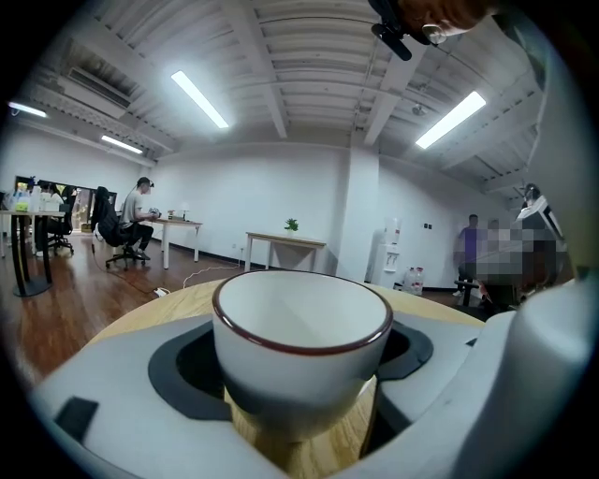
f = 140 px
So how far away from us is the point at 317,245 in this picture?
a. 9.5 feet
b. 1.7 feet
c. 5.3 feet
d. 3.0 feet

c.

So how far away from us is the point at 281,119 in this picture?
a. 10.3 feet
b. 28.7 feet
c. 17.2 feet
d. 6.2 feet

d.

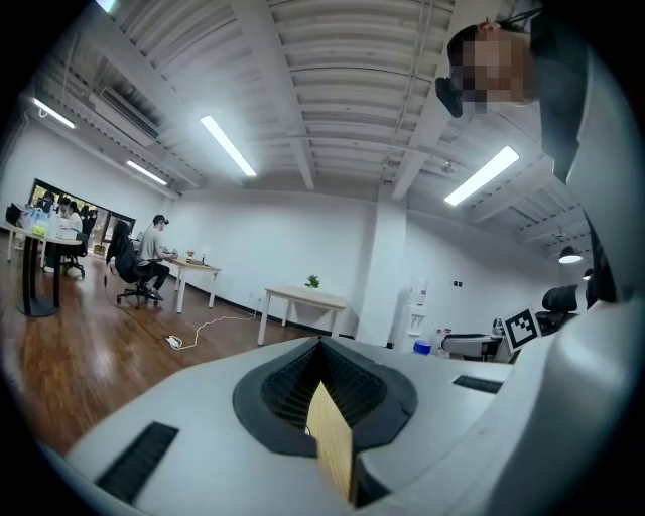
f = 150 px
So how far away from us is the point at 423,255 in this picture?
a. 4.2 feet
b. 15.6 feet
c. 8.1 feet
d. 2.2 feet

c.

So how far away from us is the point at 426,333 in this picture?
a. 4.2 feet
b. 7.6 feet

b.

